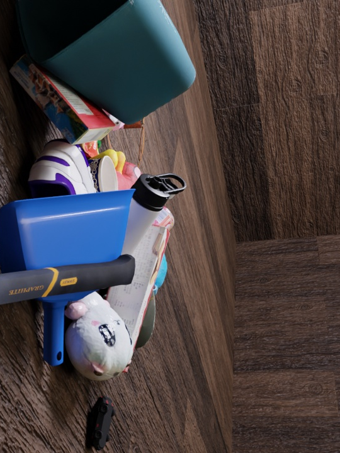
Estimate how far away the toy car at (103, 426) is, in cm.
102.2
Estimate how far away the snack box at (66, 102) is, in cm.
89.1
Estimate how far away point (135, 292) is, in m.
1.036
